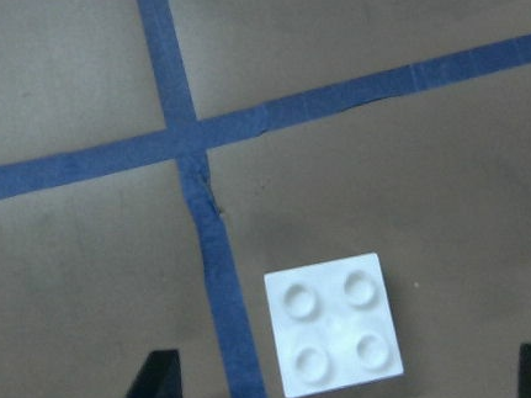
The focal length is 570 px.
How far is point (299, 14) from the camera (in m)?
0.193
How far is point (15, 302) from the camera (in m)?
0.168
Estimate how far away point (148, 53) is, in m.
0.188
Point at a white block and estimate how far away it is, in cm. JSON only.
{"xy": [335, 341], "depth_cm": 15.1}
